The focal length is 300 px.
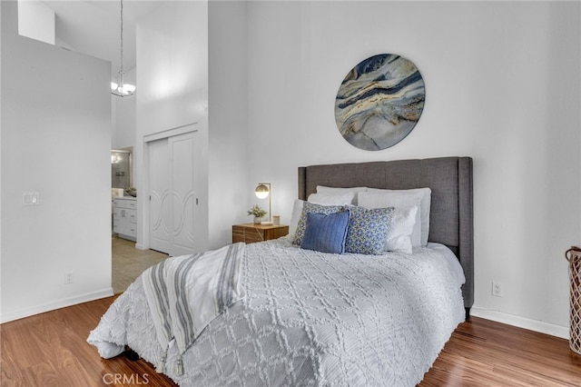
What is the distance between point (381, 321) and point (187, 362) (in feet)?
3.14

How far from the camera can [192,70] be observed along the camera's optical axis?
13.7 feet

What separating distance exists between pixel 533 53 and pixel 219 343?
293 cm

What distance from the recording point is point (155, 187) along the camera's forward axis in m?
5.21

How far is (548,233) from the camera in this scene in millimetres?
2234

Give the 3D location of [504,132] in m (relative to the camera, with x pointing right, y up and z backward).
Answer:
(1.71, 0.49, -2.40)

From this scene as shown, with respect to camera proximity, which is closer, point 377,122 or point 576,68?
point 576,68

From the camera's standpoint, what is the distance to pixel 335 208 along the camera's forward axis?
8.14 ft

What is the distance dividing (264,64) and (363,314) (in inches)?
148

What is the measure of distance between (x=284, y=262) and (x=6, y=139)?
2567 millimetres

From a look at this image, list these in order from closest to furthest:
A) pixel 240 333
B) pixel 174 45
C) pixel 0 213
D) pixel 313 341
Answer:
pixel 313 341 < pixel 240 333 < pixel 0 213 < pixel 174 45

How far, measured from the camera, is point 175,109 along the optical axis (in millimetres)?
4527

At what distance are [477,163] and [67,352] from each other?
3.37 m

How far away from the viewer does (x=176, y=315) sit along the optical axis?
155 cm

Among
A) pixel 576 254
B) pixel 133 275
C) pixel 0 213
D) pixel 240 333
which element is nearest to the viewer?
pixel 240 333

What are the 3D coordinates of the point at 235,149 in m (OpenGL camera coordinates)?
(-0.78, 0.62, -4.26)

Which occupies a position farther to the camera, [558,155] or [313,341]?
[558,155]

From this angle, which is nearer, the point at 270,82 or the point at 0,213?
the point at 0,213

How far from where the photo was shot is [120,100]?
23.7ft

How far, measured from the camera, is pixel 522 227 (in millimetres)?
2340

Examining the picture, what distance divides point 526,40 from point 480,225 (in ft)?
4.85

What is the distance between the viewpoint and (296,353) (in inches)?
41.8

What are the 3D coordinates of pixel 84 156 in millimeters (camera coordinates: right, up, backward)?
(-2046, 366, -2988)
